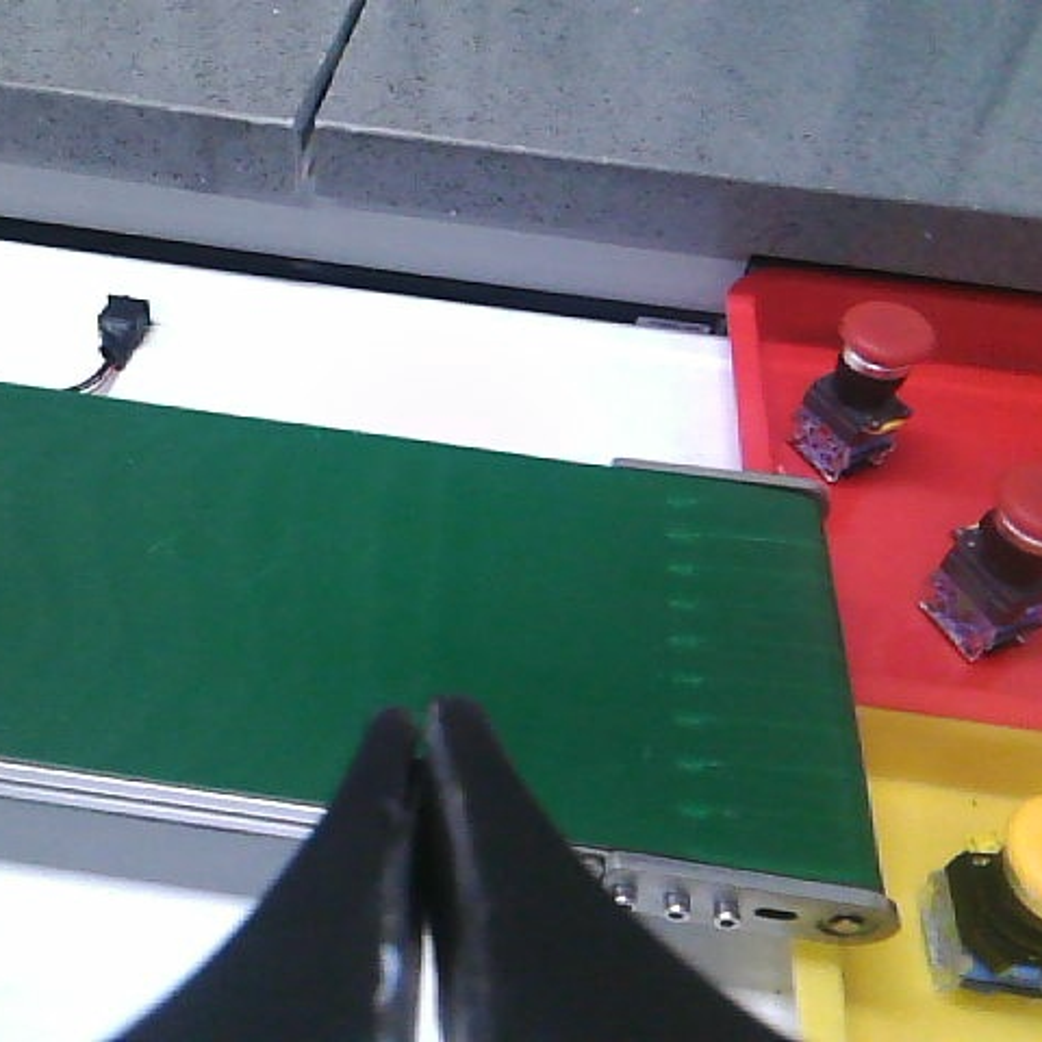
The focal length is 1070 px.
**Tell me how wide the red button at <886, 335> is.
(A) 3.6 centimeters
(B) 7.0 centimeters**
(A)

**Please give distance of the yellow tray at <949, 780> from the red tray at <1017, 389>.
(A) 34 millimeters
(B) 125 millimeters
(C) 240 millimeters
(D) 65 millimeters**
(C)

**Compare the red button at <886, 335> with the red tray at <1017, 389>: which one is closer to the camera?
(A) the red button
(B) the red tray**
(A)

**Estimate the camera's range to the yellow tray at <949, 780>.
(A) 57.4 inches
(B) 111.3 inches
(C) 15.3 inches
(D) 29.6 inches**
(C)

